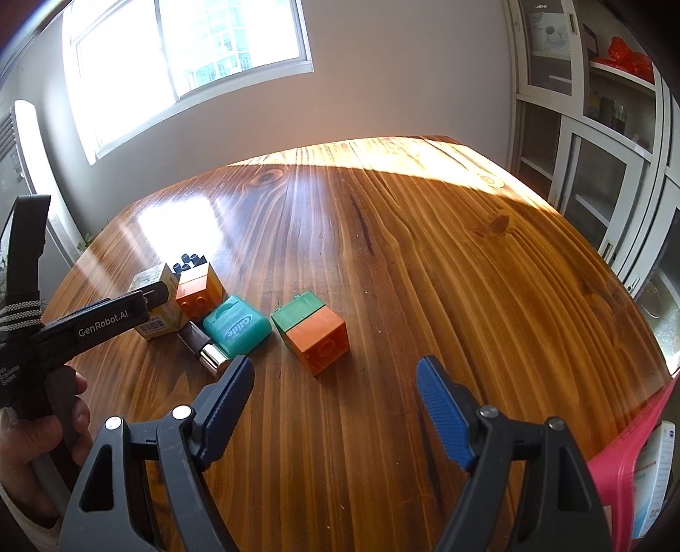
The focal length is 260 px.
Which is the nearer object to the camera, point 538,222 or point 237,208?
point 538,222

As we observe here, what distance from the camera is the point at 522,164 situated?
1006 millimetres

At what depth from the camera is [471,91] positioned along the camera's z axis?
2.663ft

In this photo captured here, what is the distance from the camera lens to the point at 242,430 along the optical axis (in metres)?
0.141

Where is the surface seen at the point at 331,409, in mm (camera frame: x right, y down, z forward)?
(-2, 71, 146)

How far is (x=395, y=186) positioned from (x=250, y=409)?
0.324 meters

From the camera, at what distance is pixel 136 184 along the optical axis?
1.019 meters

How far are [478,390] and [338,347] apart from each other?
94 millimetres

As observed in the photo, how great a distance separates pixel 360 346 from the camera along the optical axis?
0.175m

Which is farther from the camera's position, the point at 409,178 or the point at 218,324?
the point at 409,178

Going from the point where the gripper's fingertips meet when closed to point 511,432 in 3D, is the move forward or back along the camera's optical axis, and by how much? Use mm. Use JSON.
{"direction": "back", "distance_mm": 71}

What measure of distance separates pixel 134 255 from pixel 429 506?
1.563 feet

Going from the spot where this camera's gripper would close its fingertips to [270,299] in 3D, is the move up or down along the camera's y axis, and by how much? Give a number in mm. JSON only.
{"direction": "up", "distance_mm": 29}

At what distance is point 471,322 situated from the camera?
172 mm

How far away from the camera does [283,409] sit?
0.149 meters

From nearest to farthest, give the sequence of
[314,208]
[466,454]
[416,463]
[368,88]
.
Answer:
[466,454] < [416,463] < [314,208] < [368,88]

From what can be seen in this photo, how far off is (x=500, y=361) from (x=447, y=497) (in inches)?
3.72

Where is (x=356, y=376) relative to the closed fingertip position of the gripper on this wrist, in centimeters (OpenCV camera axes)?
(1.3, 1.8, 3.0)

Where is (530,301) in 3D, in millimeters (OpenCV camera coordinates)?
(163, 9, 174)

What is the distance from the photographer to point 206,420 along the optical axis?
68mm

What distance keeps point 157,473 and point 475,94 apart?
1466 mm

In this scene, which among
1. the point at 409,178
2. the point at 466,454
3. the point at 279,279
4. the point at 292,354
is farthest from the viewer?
the point at 409,178

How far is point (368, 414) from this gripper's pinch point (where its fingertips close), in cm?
4.2

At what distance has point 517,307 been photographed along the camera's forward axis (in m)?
0.173

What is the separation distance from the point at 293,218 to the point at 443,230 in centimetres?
17.8

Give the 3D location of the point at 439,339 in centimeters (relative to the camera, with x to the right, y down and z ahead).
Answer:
(7.2, 3.4, 16.7)

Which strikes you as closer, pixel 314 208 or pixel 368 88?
pixel 314 208
